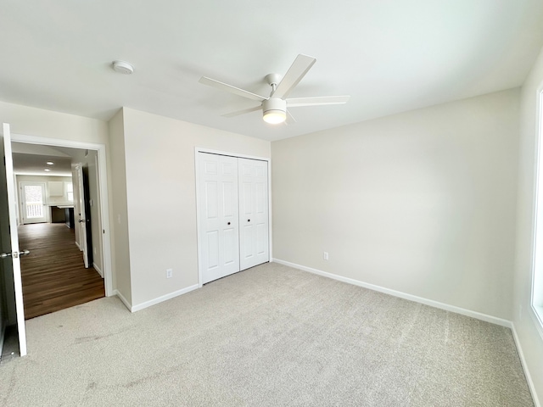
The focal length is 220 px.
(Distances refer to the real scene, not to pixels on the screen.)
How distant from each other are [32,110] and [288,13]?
2979mm

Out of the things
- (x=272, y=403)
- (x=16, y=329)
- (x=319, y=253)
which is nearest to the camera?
(x=272, y=403)

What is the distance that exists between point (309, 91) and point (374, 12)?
95 centimetres

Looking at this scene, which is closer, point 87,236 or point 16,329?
point 16,329

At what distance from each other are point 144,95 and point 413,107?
2.98 metres

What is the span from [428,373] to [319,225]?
7.34ft

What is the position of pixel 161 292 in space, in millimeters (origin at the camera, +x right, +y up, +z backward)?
(-1429, -1153, -2877)

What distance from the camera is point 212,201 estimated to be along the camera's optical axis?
348 centimetres

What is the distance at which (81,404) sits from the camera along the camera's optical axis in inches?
57.9

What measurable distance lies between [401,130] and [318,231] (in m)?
1.88

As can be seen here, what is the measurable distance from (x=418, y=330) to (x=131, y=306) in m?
3.15

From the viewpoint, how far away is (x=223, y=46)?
4.90 ft

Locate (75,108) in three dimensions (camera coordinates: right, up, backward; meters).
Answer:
(-2.20, 1.07, -2.49)

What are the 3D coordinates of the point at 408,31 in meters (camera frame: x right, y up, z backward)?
(0.86, 1.07, -1.38)

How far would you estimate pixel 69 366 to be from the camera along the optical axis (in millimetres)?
1791

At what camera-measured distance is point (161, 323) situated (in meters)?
2.39

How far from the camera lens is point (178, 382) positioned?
163cm

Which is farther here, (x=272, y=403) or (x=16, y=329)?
(x=16, y=329)

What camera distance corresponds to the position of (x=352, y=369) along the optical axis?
69.0 inches

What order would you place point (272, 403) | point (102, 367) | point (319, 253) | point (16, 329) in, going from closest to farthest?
point (272, 403) < point (102, 367) < point (16, 329) < point (319, 253)

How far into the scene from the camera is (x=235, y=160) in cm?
377

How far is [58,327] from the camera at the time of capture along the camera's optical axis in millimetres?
2307

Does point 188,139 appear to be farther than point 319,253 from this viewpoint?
No
